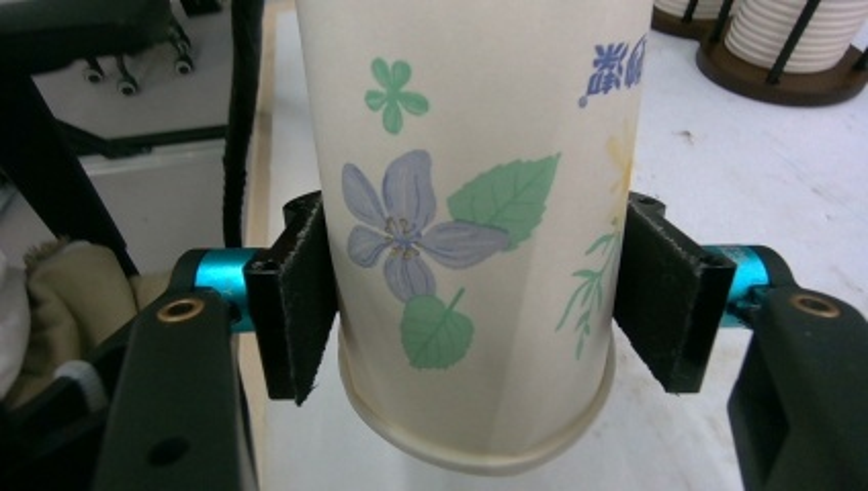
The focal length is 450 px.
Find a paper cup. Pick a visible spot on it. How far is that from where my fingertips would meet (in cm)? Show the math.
Where the fingertips would meet: at (468, 271), depth ≈ 11.2 cm
Paper cup: at (473, 95), depth ≈ 6.4 cm
Ahead = object depth - fingertip depth = 6.4 - 11.2 = -4.8 cm
Right of the fingertips ≈ -0.3 cm
Down from the fingertips ≈ -2.8 cm
Distance = √(ahead² + right² + down²) = √((-4.8)² + (-0.3)² + (-2.8)²) = 5.6 cm
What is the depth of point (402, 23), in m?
0.06
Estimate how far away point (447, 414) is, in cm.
8.8
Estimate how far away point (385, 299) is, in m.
0.08
